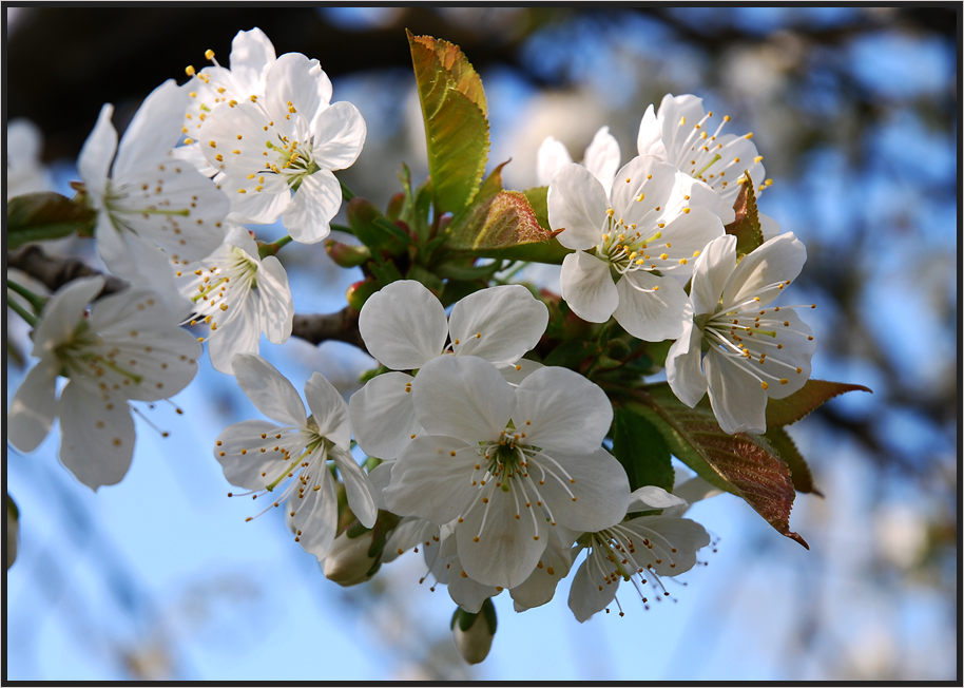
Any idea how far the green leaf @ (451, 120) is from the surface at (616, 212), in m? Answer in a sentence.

I get 0.027 meters.

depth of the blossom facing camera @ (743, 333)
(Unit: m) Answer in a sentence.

That's 0.138 meters.

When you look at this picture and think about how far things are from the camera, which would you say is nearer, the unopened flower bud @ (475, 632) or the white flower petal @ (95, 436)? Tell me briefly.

Going with the white flower petal.

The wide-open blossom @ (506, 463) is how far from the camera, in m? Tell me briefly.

Close to 0.130 meters.

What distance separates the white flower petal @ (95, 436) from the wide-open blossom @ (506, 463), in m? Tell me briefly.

About 0.053 meters apart.

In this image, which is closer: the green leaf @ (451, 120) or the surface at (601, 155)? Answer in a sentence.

It's the green leaf @ (451, 120).

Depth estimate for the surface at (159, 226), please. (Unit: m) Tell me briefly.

Roughly 0.124 meters from the viewpoint.

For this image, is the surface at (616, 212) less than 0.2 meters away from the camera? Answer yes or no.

yes

